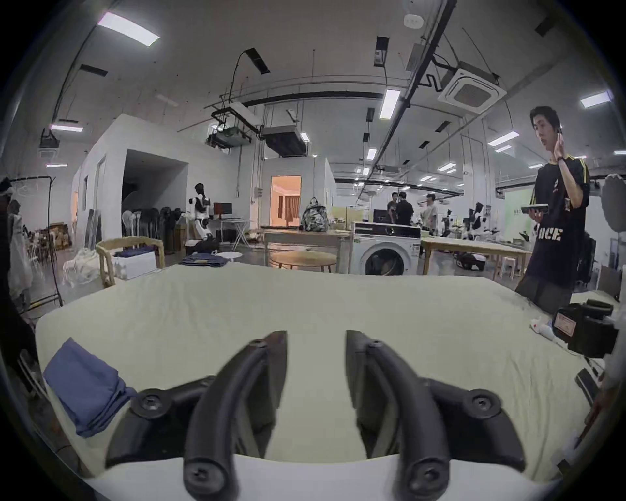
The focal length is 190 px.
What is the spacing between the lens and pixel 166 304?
0.48 meters

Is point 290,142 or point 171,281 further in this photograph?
point 290,142

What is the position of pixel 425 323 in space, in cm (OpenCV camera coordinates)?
(35.7, 22.9, 49.2)

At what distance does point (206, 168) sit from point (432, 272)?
255.72 inches

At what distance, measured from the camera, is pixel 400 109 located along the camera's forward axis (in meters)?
3.16

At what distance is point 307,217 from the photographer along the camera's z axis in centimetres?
175.9

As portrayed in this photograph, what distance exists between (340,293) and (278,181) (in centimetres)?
667.8

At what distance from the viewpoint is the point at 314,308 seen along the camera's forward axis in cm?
60.8

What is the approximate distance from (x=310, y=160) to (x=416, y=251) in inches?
224.82

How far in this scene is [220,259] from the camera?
102.1 centimetres

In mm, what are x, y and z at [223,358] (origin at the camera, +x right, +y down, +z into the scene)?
(-192, 231, 325)

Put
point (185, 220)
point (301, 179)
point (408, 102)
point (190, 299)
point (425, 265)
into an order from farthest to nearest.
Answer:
point (301, 179)
point (185, 220)
point (408, 102)
point (425, 265)
point (190, 299)

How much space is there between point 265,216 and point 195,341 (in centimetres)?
652.3

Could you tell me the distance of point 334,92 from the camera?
9.930 ft

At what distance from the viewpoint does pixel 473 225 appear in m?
3.17

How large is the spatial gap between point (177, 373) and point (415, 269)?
1.66 m

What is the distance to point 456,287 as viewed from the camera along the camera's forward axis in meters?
0.77

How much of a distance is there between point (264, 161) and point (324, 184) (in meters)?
2.40

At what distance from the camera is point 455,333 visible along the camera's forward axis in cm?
41.0

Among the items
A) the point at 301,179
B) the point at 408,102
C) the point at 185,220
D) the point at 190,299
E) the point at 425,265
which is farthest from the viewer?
the point at 301,179

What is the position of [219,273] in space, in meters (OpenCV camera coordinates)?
(-0.473, 0.112, 0.856)

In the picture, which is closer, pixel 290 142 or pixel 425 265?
pixel 425 265

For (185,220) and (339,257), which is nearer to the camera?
(339,257)
